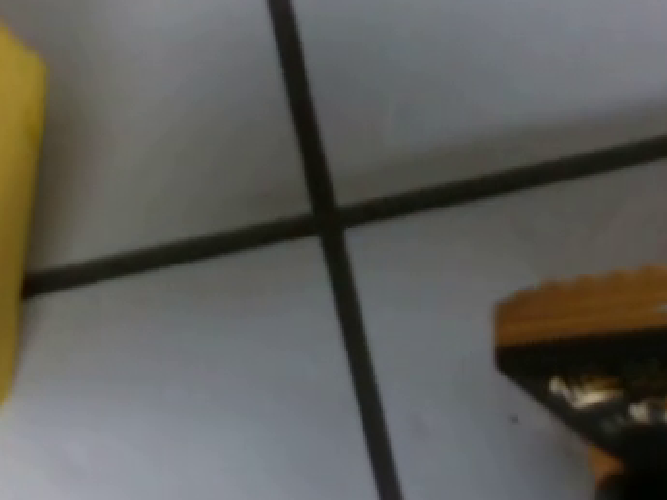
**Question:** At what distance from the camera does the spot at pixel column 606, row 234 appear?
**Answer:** about 5.1 inches

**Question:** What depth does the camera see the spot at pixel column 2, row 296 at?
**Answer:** about 4.4 inches

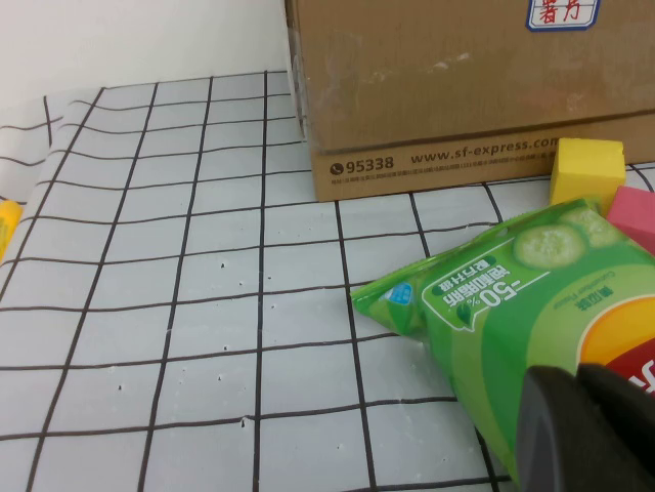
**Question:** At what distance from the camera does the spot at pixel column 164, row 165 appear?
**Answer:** about 17.9 inches

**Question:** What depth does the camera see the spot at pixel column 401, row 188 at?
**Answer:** about 15.6 inches

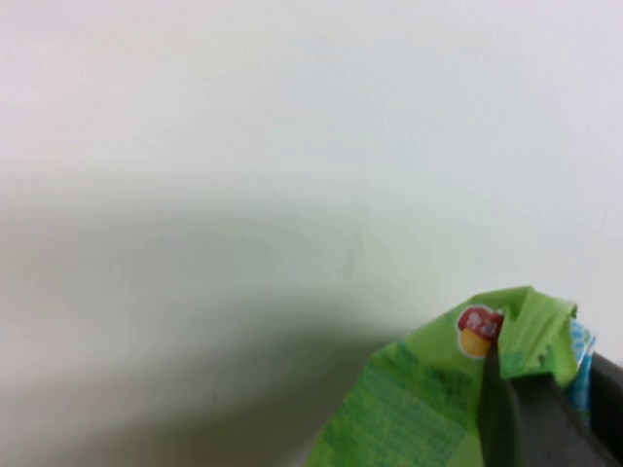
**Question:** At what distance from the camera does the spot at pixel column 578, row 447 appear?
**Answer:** about 3.0 inches

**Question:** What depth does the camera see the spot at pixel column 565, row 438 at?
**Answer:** about 3.1 inches

